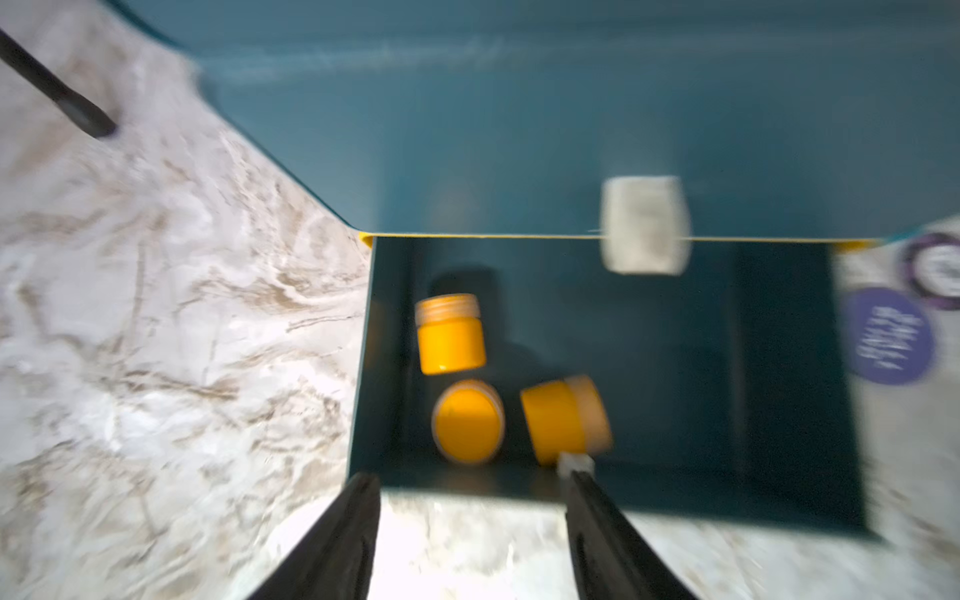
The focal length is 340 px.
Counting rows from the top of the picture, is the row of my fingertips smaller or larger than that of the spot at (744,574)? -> Smaller
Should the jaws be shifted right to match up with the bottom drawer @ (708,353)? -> Yes
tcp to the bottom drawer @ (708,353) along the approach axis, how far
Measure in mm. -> 90 mm
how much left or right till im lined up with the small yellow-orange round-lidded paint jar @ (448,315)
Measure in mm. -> 13 mm to the left
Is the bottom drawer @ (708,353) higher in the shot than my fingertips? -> Yes
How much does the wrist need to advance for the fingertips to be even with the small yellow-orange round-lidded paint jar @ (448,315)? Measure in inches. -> 3.2 in
